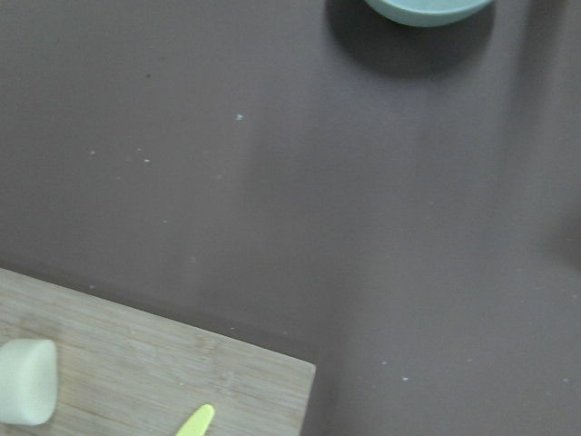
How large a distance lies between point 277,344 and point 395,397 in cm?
10.0

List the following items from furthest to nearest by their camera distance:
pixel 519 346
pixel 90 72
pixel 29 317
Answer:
pixel 90 72 > pixel 29 317 > pixel 519 346

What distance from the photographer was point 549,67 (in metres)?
0.324

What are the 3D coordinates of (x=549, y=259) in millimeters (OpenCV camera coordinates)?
(195, 32, 317)

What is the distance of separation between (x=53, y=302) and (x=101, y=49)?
0.727 feet

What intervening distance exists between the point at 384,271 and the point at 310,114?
14.0 cm

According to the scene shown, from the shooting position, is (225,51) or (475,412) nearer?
(475,412)

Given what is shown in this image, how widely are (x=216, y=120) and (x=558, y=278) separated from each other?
297mm

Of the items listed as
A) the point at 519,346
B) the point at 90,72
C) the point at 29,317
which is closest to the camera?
the point at 519,346

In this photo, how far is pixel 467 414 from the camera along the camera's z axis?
12.53 inches

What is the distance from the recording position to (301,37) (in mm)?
349

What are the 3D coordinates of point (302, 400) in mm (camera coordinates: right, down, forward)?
(8, 140, 320)

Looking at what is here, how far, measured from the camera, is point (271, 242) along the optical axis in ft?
1.128

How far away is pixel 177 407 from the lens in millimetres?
329

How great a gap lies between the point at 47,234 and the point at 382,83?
1.034ft

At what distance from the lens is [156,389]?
331 mm

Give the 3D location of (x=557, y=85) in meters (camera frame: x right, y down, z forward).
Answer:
(0.205, -0.101, 0.322)

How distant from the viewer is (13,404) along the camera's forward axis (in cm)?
30.1

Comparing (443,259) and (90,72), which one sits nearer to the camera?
(443,259)

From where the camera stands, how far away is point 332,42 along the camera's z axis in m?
0.346

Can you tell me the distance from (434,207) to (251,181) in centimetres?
14.9

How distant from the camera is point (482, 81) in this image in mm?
329

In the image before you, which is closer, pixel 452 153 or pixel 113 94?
pixel 452 153
